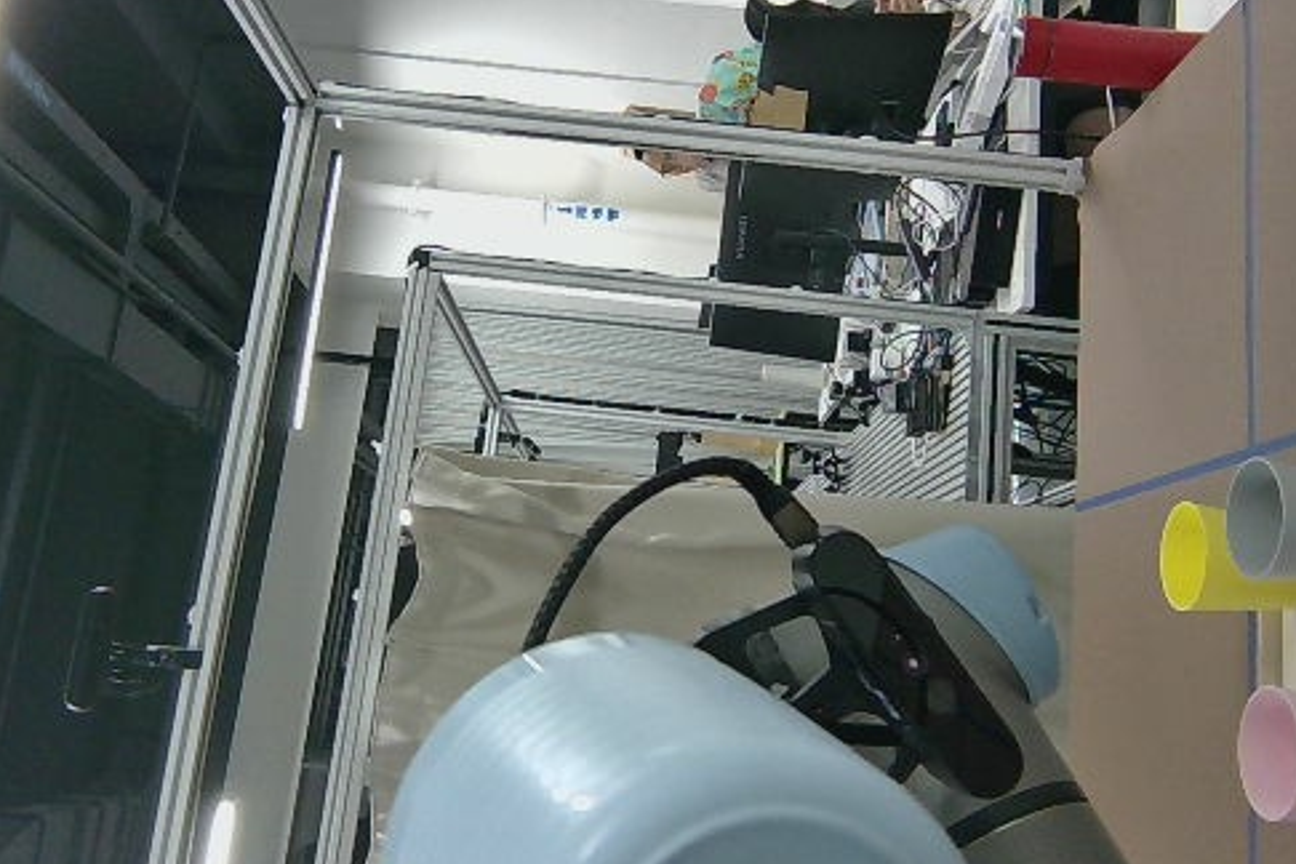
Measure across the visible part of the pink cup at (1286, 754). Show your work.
Physical size ≈ 7.3 cm
Edge pixels: (1285, 688), (1288, 819)
Size in the image = √((1288 − 1285)² + (819 − 688)²) = 131 px
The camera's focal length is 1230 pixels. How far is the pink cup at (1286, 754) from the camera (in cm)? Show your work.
Distance from the camera = focal length × physical size / size in the image = 1230 × 7.3 / 131 = 68.5 cm
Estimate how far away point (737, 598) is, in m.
1.91
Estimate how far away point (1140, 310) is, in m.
1.23
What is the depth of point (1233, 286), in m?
1.02
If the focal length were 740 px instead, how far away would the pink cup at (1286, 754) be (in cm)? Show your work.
Distance from the camera = focal length × physical size / size in the image = 740 × 7.3 / 131 = 41.2 cm
